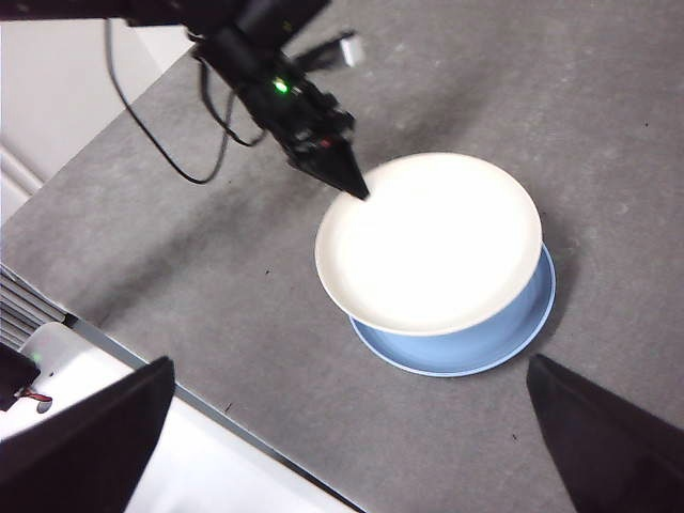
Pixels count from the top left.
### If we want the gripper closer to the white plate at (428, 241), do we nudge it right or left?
right

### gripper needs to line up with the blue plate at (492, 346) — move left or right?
right

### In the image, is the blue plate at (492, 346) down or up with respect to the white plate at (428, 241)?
down

